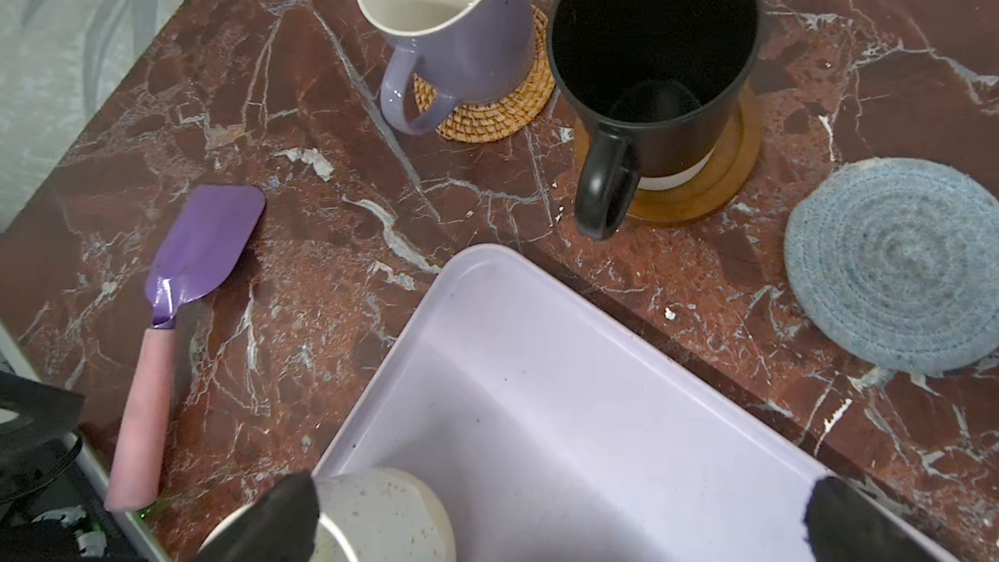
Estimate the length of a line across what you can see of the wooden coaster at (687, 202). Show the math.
Actual size: about 8.5 cm
Opposite edges: (653, 224), (761, 120)
Apparent size = sqrt((761 - 653)^2 + (224 - 120)^2) = 150 px
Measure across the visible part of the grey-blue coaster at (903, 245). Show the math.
Actual size: about 10.4 cm
Opposite edges: (907, 158), (907, 371)
Apparent size = 371 - 158 = 213 px
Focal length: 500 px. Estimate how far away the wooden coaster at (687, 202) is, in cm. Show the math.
Depth = focal length * actual size / apparent size = 500 * 8.5 / 150 = 28.3 cm
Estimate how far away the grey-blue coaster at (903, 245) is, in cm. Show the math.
Depth = focal length * actual size / apparent size = 500 * 10.4 / 213 = 24.4 cm
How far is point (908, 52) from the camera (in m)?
0.289
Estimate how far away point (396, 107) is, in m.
0.269
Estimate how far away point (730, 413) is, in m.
0.255
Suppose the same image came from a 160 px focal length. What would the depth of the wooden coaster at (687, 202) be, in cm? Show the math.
Depth = focal length * actual size / apparent size = 160 * 8.5 / 150 = 9.1 cm
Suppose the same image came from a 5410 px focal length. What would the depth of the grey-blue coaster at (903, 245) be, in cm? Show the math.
Depth = focal length * actual size / apparent size = 5410 * 10.4 / 213 = 264.2 cm
